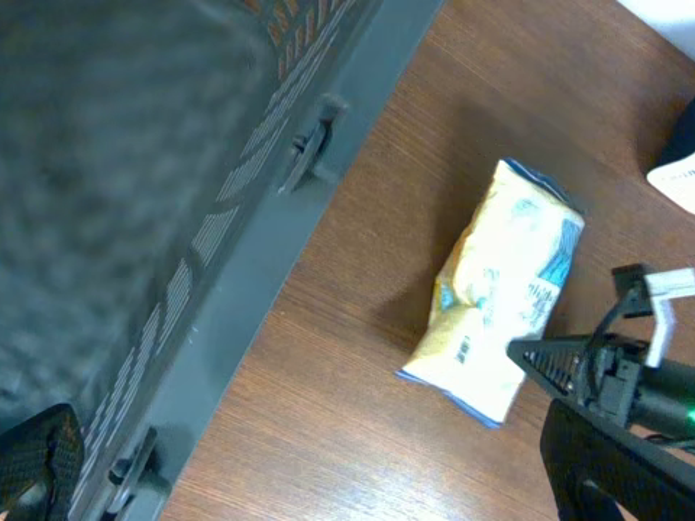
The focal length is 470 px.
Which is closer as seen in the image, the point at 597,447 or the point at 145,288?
the point at 597,447

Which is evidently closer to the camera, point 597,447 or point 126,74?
point 597,447

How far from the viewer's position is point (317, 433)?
41.6 cm

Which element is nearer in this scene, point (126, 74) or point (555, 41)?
point (126, 74)

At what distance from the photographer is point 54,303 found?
341 millimetres

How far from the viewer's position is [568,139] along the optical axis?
1.566 ft

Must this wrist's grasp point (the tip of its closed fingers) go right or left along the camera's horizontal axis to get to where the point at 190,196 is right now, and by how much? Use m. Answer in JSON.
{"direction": "left", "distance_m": 0.117}

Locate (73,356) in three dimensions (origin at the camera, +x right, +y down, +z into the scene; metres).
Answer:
(-0.211, 0.074, 0.345)

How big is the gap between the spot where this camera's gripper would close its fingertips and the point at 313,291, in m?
0.318

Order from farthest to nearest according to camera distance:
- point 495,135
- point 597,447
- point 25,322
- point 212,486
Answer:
point 495,135
point 212,486
point 25,322
point 597,447

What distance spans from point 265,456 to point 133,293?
0.591 feet

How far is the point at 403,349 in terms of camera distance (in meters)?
0.436

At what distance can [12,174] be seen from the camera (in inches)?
13.09

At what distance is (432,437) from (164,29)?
0.423 metres

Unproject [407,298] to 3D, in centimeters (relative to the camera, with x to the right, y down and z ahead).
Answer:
(5.4, 3.5, 43.6)

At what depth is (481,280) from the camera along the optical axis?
0.416m

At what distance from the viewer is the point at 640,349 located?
365mm

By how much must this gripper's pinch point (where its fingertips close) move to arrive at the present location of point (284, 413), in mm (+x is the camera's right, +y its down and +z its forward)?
(-48, 99, 312)

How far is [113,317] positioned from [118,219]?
76 millimetres

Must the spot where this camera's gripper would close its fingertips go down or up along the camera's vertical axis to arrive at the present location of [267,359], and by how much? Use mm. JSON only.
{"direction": "down", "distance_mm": 52}

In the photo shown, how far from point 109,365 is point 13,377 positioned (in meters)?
0.069

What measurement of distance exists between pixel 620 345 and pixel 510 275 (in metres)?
0.099

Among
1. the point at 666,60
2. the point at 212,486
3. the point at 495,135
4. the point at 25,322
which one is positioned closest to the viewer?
the point at 25,322

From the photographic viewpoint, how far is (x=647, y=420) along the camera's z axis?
14.13 inches

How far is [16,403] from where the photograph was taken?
0.335 meters

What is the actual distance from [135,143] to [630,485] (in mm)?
371

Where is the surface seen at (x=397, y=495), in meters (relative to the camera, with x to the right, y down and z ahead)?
(0.046, 0.219, 0.438)
